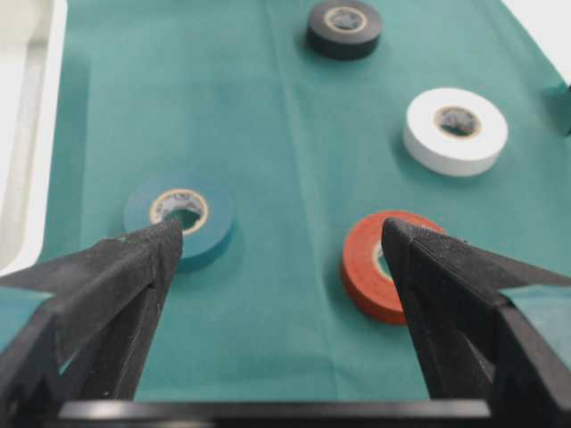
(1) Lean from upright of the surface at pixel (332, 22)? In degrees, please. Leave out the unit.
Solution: 79
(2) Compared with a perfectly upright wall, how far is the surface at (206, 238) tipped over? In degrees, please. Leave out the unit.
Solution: 88
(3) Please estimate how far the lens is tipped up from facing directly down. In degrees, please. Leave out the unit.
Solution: 37
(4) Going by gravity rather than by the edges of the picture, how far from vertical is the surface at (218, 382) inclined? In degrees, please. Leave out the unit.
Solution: 90
